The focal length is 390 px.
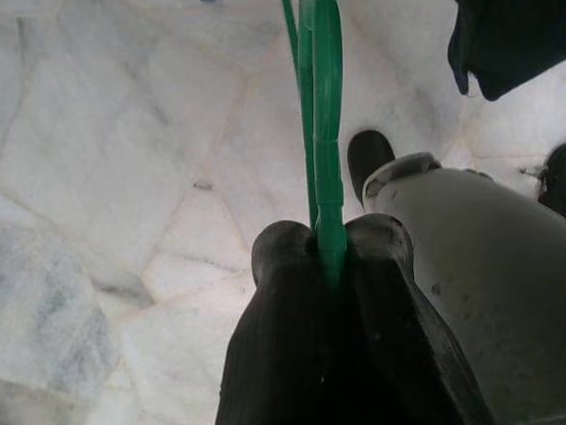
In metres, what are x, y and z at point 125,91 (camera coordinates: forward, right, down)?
(0.625, -0.247, -0.190)

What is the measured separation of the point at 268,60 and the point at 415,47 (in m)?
0.21

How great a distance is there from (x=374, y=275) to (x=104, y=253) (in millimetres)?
697

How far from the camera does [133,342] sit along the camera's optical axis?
2.318 ft

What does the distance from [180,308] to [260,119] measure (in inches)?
13.71

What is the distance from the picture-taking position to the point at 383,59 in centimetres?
56.3

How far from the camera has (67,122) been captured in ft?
2.13

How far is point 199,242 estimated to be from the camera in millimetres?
654

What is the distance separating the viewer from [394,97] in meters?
0.57

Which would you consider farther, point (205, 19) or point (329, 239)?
point (205, 19)

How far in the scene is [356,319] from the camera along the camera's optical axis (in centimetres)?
6.2

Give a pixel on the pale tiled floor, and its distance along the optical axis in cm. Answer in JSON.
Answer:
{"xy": [97, 163], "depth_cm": 65.6}

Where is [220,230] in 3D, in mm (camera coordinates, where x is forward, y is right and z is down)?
(645, -101, 29)

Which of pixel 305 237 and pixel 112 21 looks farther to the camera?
pixel 112 21

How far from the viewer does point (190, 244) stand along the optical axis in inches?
25.86

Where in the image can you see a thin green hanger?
(325, 133)

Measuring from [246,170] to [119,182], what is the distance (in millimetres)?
216

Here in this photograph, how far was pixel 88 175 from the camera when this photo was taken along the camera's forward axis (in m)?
0.66
